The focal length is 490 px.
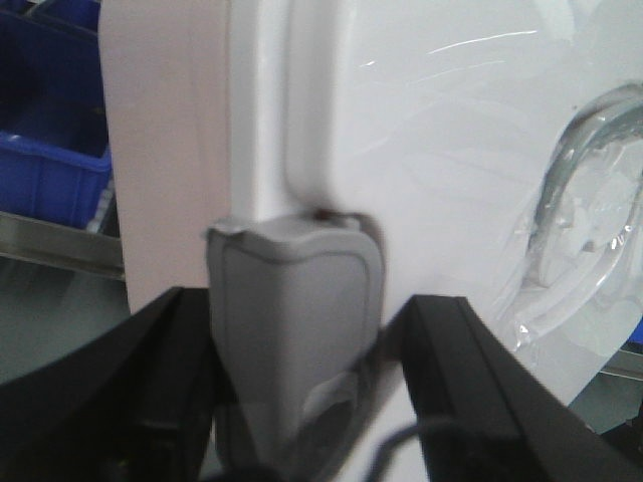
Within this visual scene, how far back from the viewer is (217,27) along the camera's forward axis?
0.285ft

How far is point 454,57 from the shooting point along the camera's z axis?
0.347 feet

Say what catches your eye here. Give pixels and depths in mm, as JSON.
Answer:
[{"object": "grey latch", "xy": [291, 291], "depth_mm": 84}]

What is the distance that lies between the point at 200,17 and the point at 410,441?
15.6cm

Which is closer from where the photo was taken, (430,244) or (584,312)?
(430,244)

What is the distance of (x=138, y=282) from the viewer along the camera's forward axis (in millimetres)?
155

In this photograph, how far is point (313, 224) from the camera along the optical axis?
9.0 centimetres

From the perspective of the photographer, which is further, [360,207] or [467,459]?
[360,207]

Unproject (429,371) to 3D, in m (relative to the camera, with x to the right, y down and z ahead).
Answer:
(0.022, 0.028, 0.091)

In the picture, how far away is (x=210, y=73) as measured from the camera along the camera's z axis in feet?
0.300

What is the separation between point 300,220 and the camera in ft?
0.307

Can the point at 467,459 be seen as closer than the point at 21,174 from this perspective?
Yes

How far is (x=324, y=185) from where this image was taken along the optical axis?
3.57 inches

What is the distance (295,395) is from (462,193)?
6.5 centimetres

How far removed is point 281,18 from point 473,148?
6.2cm

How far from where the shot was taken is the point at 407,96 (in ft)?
0.330

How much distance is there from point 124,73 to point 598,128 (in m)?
0.145

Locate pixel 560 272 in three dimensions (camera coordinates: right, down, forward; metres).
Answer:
(0.104, 0.023, 0.209)
